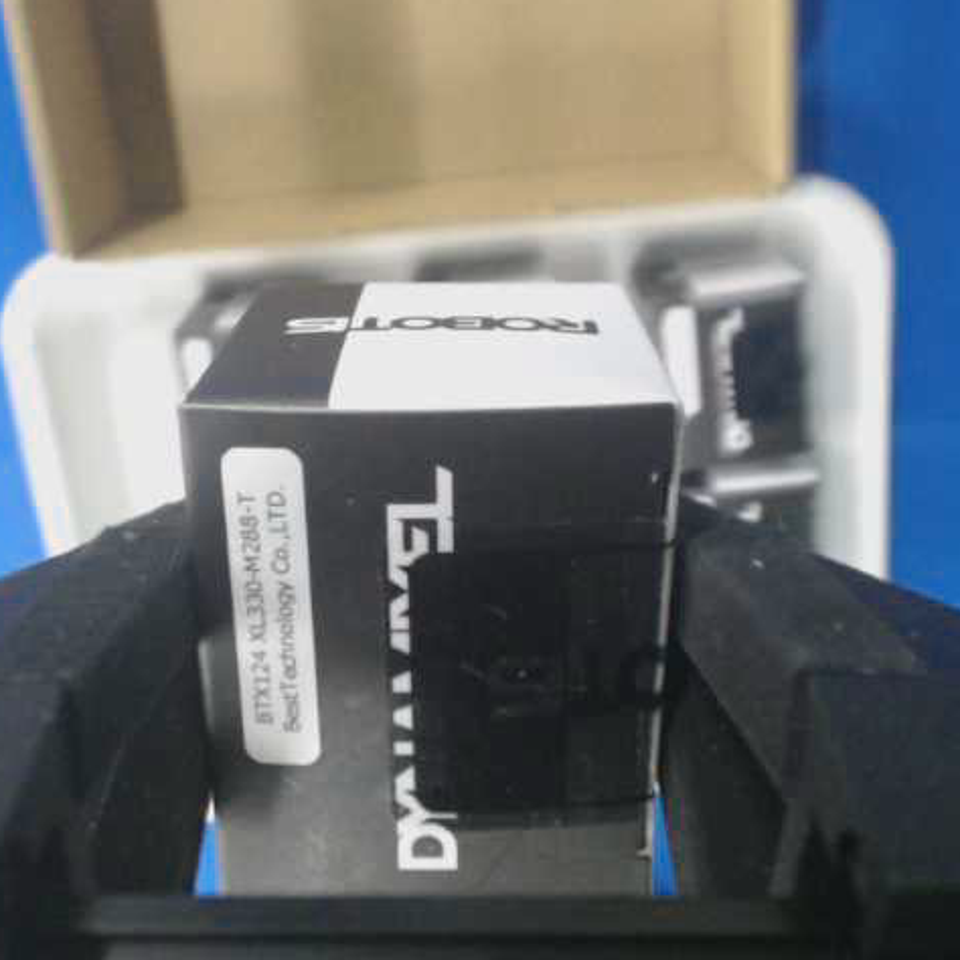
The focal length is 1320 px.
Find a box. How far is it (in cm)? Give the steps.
Location: (430, 468)
Opposite edges: (201, 589), (667, 589)
Apparent size = 667 − 201 = 466 px
True size ≈ 4.4 cm
Distance from the camera = focal length × true size / apparent size = 1320 × 4.4 / 466 = 12.5 cm
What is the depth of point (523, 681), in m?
0.13
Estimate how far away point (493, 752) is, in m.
0.13
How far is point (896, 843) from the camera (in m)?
0.08
